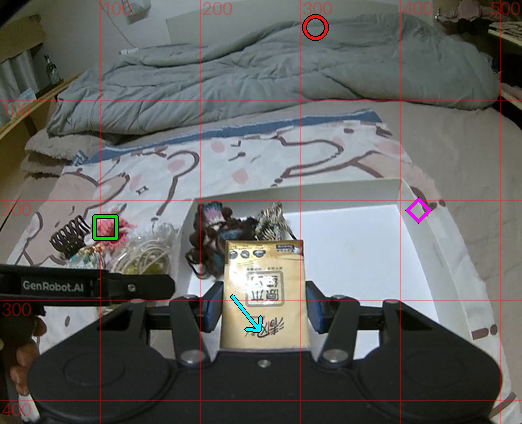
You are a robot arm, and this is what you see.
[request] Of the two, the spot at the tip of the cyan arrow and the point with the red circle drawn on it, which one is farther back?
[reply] point with the red circle drawn on it
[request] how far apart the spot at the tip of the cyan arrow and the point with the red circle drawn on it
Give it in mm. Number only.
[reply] 1079
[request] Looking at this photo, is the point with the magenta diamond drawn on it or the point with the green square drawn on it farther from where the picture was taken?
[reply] point with the green square drawn on it
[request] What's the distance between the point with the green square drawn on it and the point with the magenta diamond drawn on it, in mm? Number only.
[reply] 463
